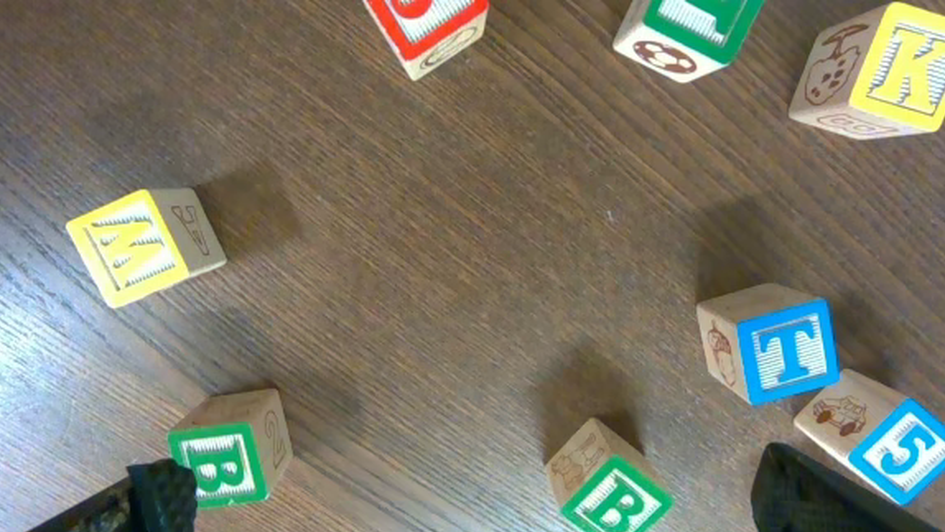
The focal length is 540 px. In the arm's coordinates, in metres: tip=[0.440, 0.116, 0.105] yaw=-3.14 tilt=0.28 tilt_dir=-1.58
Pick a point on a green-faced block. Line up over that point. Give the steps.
Green-faced block: pixel (229, 442)
Spot straight below the gripper: (455, 333)
Gap right in the picture ≈ -0.076 m
Gap up in the picture ≈ -0.032 m
Picture right, in the arm's axes = (cos(yaw), sin(yaw)) = (cos(-3.14), sin(-3.14)) = (-1.000, -0.002)
Picture up, in the arm's axes = (-sin(yaw), cos(yaw)) = (0.002, -1.000)
Move = gap right × picture right + gap up × picture up = -0.076 × (-1.000, -0.002) + (-0.032) × (0.002, -1.000) = (0.076, 0.032) m
Goal = tip + move = (0.440, 0.116) + (0.076, 0.032) = (0.516, 0.148) m
Length of the move = √(0.076² + 0.032²) = 0.082 m
Lined up to begin with (within 0.02 m)? 0.082 ≥ 0.02, so no
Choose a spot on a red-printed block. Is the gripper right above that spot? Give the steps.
Red-printed block: pixel (430, 27)
Spot straight below the gripper: (455, 333)
Gap right in the picture ≈ -0.008 m
Gap up in the picture ≈ 0.100 m
Picture right, in the arm's axes = (cos(yaw), sin(yaw)) = (cos(-3.14), sin(-3.14)) = (-1.000, -0.002)
Picture up, in the arm's axes = (-sin(yaw), cos(yaw)) = (0.002, -1.000)
Move = gap right × picture right + gap up × picture up = -0.008 × (-1.000, -0.002) + 0.100 × (0.002, -1.000) = (0.008, -0.100) m
Goal = tip + move = (0.440, 0.116) + (0.008, -0.100) = (0.448, 0.016) m
Length of the move = √(0.008² + (-0.100)²) = 0.100 m
Lined up (within 0.02 m)? 0.100 ≥ 0.02, so no
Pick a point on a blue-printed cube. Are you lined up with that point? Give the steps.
Blue-printed cube: pixel (766, 331)
Spot straight below the gripper: (455, 333)
Gap right in the picture ≈ 0.102 m
Gap up in the picture ≈ 0.010 m
Picture right, in the arm's axes = (cos(yaw), sin(yaw)) = (cos(-3.14), sin(-3.14)) = (-1.000, -0.002)
Picture up, in the arm's axes = (-sin(yaw), cos(yaw)) = (0.002, -1.000)
Move = gap right × picture right + gap up × picture up = 0.102 × (-1.000, -0.002) + 0.010 × (0.002, -1.000) = (-0.102, -0.010) m
Goal = tip + move = (0.440, 0.116) + (-0.102, -0.010) = (0.338, 0.106) m
Length of the move = √((-0.102)² + (-0.010)²) = 0.102 m
Lined up (within 0.02 m)? 0.102 ≥ 0.02, so no
